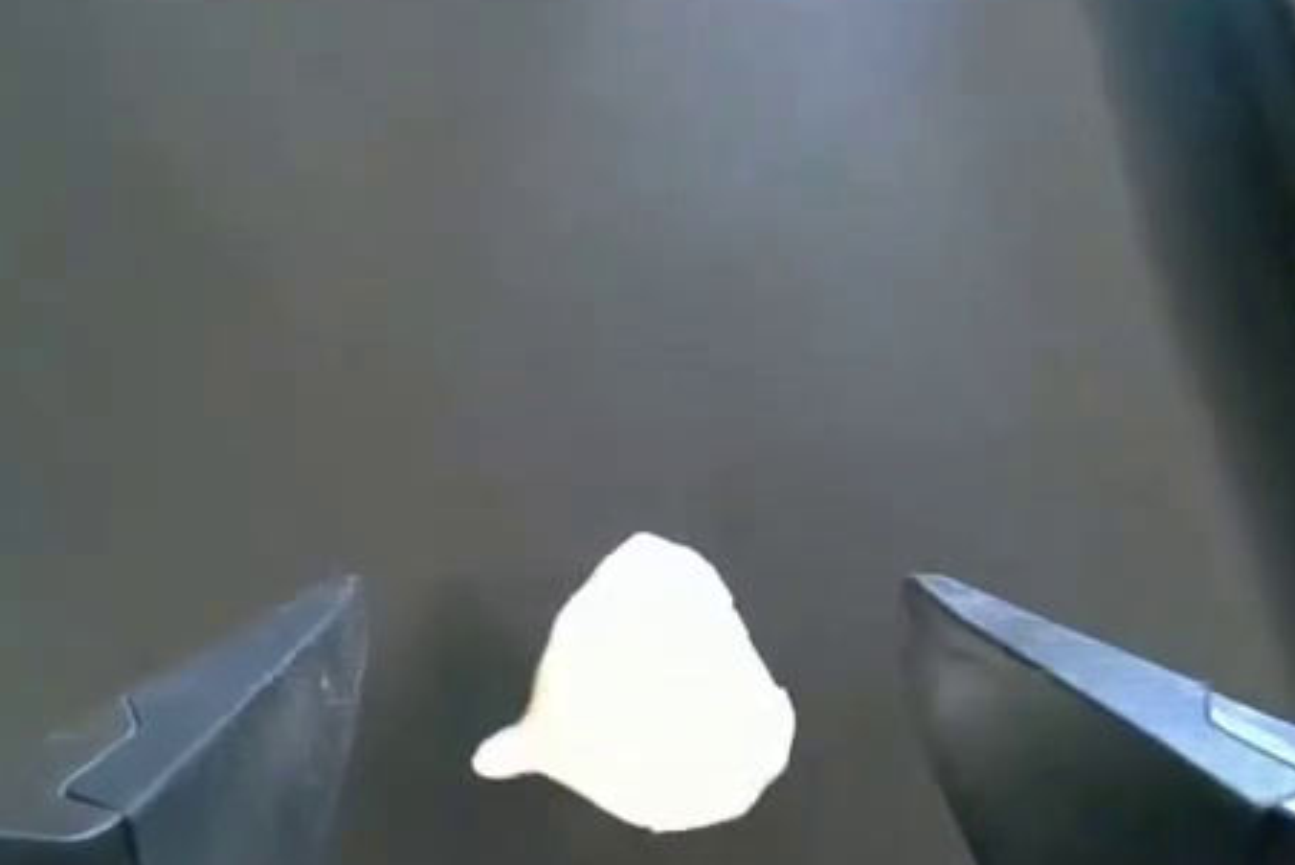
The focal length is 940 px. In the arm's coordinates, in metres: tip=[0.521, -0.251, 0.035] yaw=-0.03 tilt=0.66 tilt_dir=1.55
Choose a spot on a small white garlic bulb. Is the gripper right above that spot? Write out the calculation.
Small white garlic bulb: at (644, 711)
Going straight down, the gripper lands at: (650, 646)
Offset right in the image ≈ -0.001 m
Offset up in the image ≈ -0.008 m
Image right, in the arm's axes = (cos(yaw), sin(yaw)) = (cos(-0.03), sin(-0.03)) = (1.000, -0.030)
Image up, in the arm's axes = (-sin(yaw), cos(yaw)) = (0.030, 1.000)
Move = offset right × image right + offset up × image up = -0.001 × (1.000, -0.030) + (-0.008) × (0.030, 1.000) = (-0.001, -0.008) m
Target = tip + move = (0.521, -0.251) + (-0.001, -0.008) = (0.520, -0.259) m
Distance to move = √((-0.001)² + (-0.008)²) = 0.008 m
Lined up (within 0.02 m)? 0.008 < 0.02, so yes
